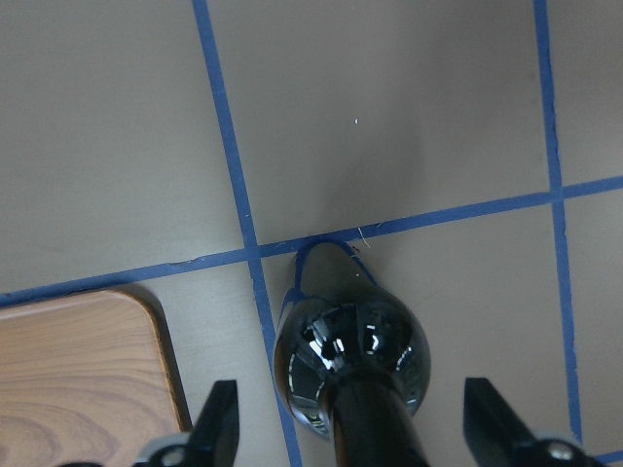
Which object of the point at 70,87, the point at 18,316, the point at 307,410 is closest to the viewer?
the point at 307,410

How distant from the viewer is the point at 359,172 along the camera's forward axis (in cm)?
34.3

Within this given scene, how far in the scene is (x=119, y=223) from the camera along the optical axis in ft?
1.119

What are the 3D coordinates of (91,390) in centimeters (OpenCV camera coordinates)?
(-17.9, 12.7, 35.9)

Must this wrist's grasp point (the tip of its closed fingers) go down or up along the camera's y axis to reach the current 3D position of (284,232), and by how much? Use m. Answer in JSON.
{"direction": "up", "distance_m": 0.059}

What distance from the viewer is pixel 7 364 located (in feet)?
1.159

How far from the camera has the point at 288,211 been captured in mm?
345

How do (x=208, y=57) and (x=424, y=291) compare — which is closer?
(x=208, y=57)

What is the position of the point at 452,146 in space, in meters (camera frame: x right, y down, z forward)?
(0.104, -0.066, 0.342)

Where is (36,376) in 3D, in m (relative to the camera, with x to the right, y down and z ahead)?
(-0.222, 0.114, 0.356)

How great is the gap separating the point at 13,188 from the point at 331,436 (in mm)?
303

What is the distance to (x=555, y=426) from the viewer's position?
386 mm

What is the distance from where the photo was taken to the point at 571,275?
36.4 cm

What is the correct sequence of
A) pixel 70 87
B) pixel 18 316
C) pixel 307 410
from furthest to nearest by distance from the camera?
pixel 18 316 > pixel 70 87 > pixel 307 410

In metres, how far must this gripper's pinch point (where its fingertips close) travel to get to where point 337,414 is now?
0.009

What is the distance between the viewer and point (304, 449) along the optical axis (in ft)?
1.243

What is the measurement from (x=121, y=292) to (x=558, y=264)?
34.5cm

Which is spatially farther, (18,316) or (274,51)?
(18,316)

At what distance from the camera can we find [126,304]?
34.9cm

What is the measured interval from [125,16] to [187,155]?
0.344 feet

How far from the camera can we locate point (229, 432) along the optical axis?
13.6 centimetres

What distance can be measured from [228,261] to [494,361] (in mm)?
234

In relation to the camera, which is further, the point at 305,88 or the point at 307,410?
the point at 305,88

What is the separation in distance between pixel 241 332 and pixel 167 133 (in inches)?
6.41

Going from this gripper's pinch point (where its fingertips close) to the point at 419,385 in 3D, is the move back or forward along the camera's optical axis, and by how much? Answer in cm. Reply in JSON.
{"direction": "forward", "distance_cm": 3.7}

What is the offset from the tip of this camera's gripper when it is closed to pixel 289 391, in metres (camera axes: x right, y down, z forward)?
(-0.023, 0.011, 0.037)

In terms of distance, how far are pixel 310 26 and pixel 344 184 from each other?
0.116 meters
